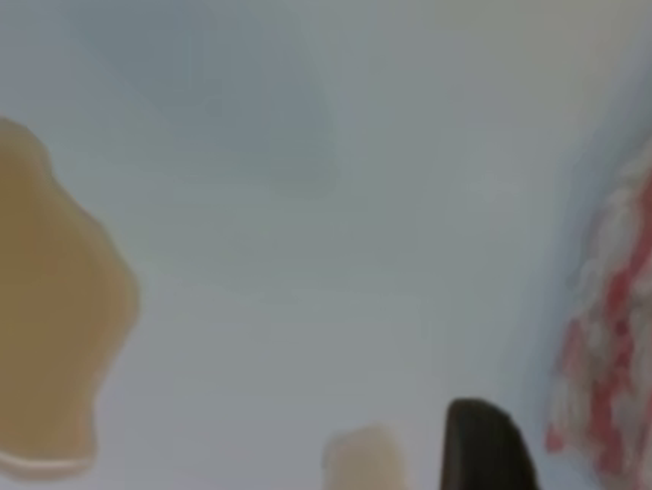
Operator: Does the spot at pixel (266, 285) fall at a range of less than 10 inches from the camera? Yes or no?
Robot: yes
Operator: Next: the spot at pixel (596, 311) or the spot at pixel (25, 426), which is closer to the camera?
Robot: spot at pixel (596, 311)
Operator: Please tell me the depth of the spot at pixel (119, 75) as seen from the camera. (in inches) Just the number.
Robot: 8.0
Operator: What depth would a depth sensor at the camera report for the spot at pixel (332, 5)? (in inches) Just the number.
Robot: 7.7
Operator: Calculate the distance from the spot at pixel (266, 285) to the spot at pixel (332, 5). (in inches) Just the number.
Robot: 2.4
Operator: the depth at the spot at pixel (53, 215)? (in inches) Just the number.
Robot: 8.2
